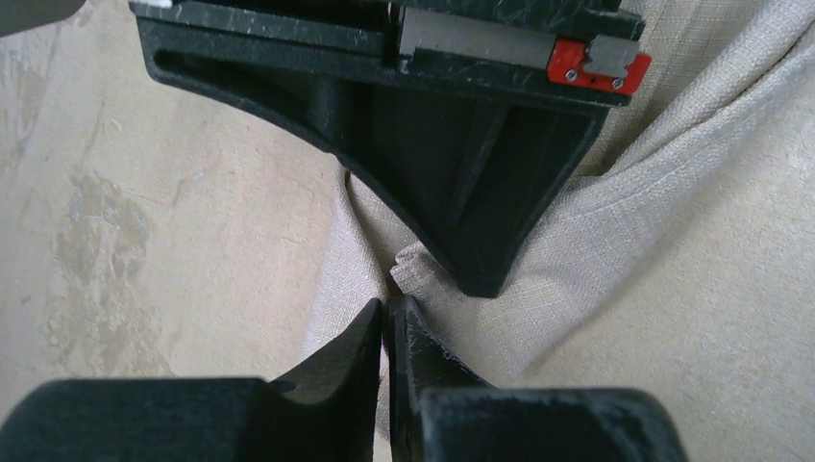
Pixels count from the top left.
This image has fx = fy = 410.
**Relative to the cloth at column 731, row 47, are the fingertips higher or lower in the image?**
lower

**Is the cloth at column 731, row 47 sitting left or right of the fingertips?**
right

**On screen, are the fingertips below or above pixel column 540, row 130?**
below

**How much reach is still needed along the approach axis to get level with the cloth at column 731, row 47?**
3.7 cm

